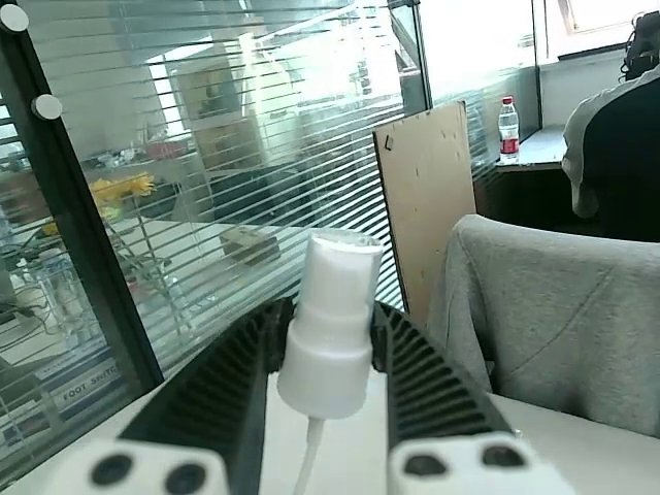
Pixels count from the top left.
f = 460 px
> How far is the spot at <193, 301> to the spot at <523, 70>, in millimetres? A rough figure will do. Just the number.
1932
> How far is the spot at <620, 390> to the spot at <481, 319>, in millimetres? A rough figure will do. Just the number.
159
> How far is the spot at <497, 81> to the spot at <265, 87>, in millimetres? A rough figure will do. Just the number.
1322
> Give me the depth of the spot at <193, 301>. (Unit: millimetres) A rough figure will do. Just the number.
856
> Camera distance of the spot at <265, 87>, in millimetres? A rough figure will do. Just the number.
944
